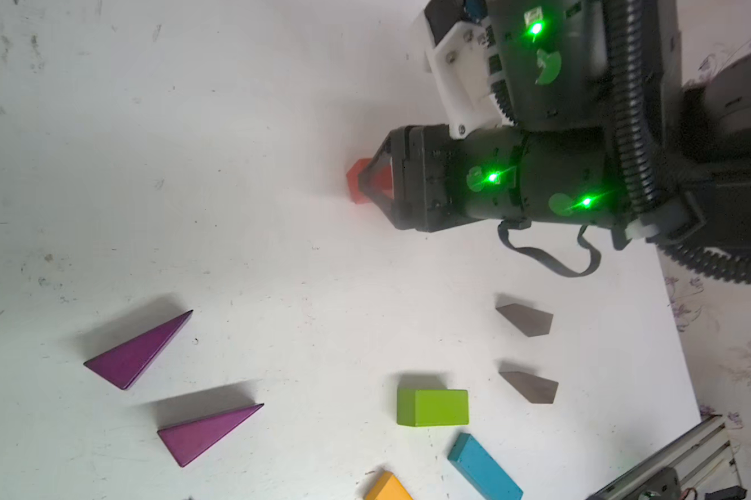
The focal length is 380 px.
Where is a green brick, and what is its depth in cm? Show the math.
Position in the image: (424, 407)
Edges: (397, 407), (468, 407)
Apparent size = 468 - 397 = 71 px
Real size ~ 6.6 cm
Distance = focal length * real size / apparent size = 380 * 6.6 / 71 = 35.3 cm
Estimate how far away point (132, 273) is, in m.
0.260
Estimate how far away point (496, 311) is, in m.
0.437
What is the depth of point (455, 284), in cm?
41.1
